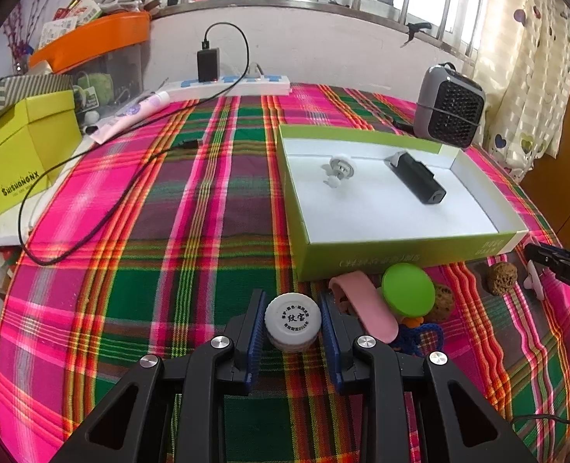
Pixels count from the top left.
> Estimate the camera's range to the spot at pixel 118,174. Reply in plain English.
Around 20.6 cm.
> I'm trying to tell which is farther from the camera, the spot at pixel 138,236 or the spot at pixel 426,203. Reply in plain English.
The spot at pixel 426,203 is farther.
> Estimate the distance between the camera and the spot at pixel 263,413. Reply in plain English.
Around 9.1 cm.
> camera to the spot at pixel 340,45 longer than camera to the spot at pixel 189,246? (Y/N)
Y
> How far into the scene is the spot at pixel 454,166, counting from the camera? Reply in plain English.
I'd estimate 25.3 cm.
